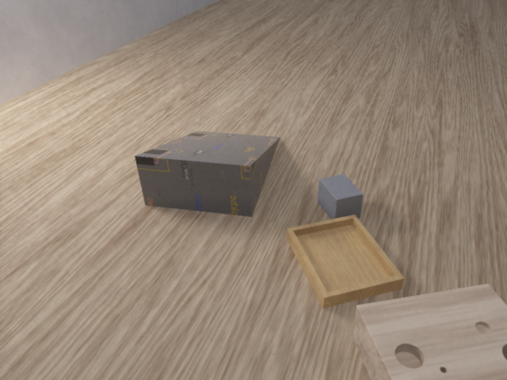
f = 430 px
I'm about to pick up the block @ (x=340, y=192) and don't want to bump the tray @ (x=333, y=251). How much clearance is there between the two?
about 0.006 metres
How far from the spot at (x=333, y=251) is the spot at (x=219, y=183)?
about 0.131 metres
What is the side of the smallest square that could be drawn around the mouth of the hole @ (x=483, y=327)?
about 0.010 metres
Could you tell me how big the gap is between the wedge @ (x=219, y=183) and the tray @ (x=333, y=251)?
about 0.049 metres
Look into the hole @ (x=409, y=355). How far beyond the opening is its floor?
about 0.009 metres
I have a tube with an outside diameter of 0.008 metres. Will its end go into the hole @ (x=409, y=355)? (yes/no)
yes
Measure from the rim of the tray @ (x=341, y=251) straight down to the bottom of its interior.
about 0.008 metres
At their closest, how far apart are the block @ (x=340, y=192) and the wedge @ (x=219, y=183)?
about 0.065 metres
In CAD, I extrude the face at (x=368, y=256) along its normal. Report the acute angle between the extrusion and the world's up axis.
about 1°
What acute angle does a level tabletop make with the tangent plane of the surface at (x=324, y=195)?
about 90°
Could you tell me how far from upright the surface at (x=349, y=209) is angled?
about 0°
